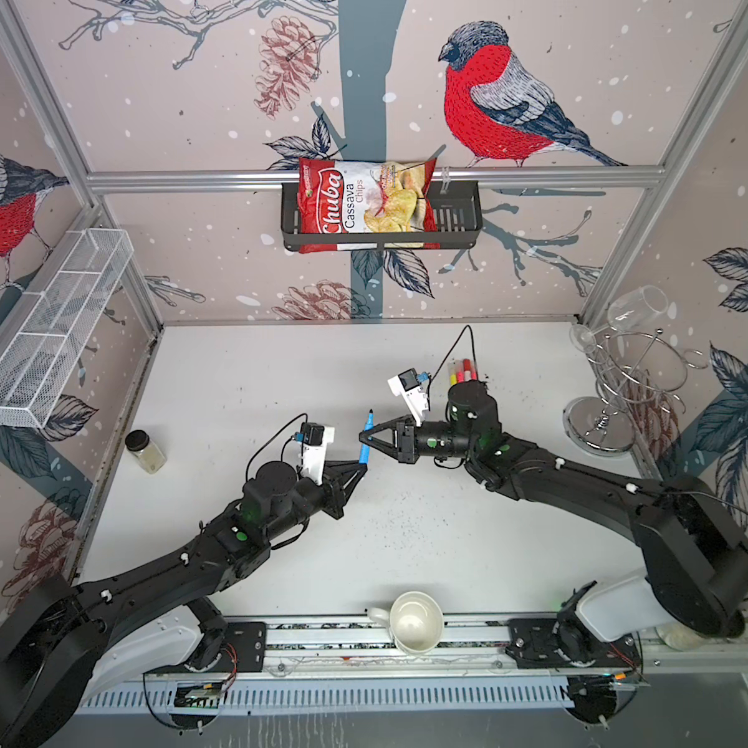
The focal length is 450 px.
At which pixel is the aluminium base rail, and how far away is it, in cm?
(268, 666), 73.5 cm
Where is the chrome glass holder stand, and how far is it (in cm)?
(641, 368), 103.4 cm
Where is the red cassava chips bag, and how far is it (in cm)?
(343, 205), 89.9 cm
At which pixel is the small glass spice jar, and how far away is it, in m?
(141, 445), 0.886 m
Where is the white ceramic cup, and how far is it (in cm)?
(415, 618), 76.6 cm
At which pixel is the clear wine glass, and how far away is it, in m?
(650, 300), 0.824 m
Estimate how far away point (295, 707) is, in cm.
70.0
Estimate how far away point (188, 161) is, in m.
0.926
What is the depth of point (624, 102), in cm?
85.6
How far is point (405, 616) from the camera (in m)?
0.764
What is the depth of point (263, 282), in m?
1.179
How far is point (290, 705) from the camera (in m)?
0.703
